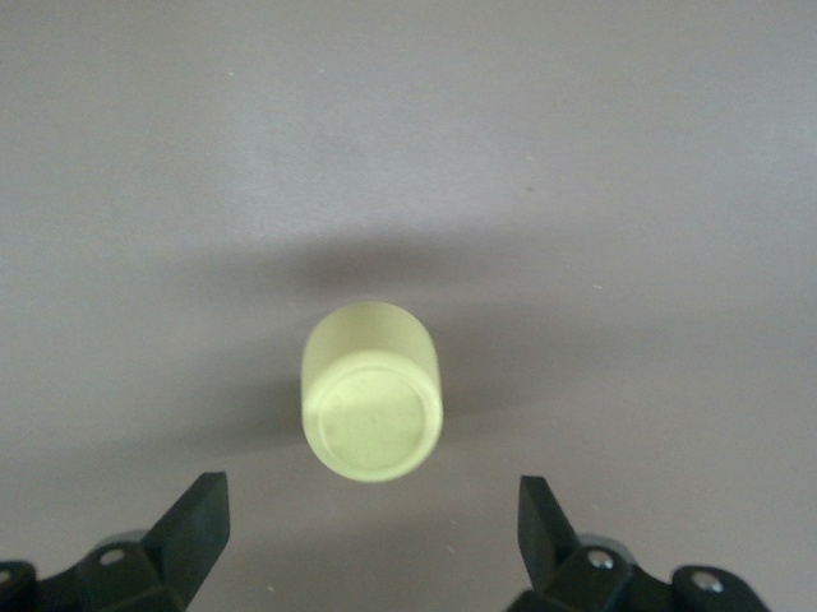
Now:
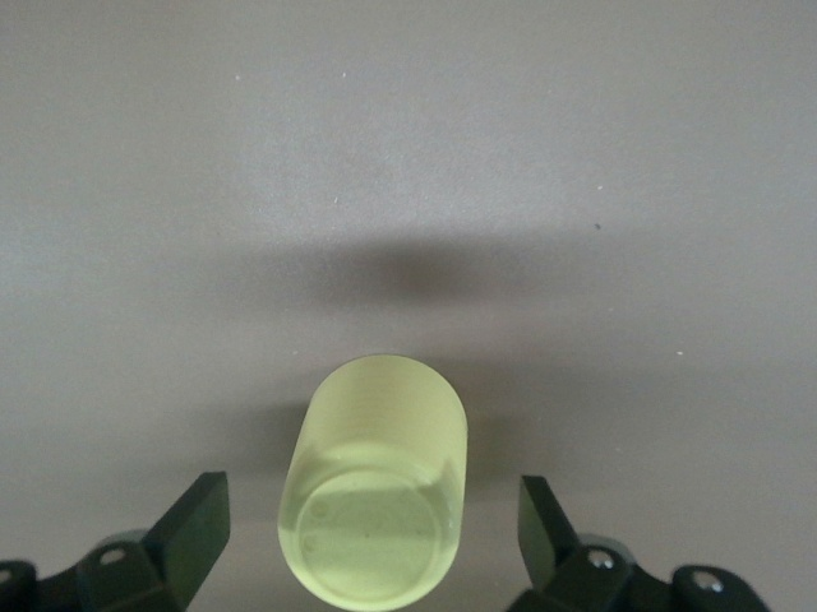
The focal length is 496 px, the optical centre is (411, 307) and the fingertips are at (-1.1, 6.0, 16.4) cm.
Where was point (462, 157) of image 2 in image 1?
[421, 136]
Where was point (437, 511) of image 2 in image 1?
[424, 394]
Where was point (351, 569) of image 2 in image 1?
[364, 445]
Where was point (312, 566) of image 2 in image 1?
[334, 447]
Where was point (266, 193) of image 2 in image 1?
[259, 171]
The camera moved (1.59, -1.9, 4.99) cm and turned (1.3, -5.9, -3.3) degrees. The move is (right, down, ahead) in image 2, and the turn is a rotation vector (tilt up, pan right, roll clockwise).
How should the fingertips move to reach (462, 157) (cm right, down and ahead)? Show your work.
In image 1: (421, 136)
Lens distortion: small
With the camera's turn undone = (421, 136) rotated by (-1.3, 5.9, 3.3) degrees = (482, 149)
Shift in x = 482 - 462 = 20 px
Pixels from centre = 482 - 411 = 71 px
Depth = (focal length * move right - pixels from centre * move ahead) / shift = (496 * 1.59 - 71 * 4.99) / 20 = (788.64 - 354.29) / 20 = 434.35 / 20 = 21.7 cm
Right of the camera = (x - centre x) * depth / focal length = (462 - 411) * 21.7 / 496 = 2.2 cm
Down from the camera = (y - centre y) * depth / focal length = (157 - 307) * 21.7 / 496 = -6.6 cm
From the fingertips = (right, down, depth) - fingertips = (2.2, -6.6, 21.7) - (-1.1, 6.0, 16.4) = (3.3, -12.6, 5.3) cm
Between the fingers? no
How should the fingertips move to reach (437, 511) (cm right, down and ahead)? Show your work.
In image 1: (424, 394)
Lens distortion: small
With the camera's turn undone = (424, 394) rotated by (-1.3, 5.9, 3.3) degrees = (470, 408)
Shift in y = 408 - 511 = -103 px
Pixels from centre = 408 - 307 = 101 px
Depth = (focal length * move down - pixels from centre * move ahead) / shift = (496 * (-1.9) - 101 * 4.99) / (-103) = (-942.4 - 503.99) / (-103) = -1446.39 / (-103) = 14.0 cm
Right of the camera = (x - centre x) * depth / focal length = (437 - 411) * 14.0 / 496 = 0.7 cm
Down from the camera = (y - centre y) * depth / focal length = (511 - 307) * 14.0 / 496 = 5.8 cm
From the fingertips = (right, down, depth) - fingertips = (0.7, 5.8, 14.0) - (-1.1, 6.0, 16.4) = (1.8, -0.2, -2.4) cm
Between the fingers? yes
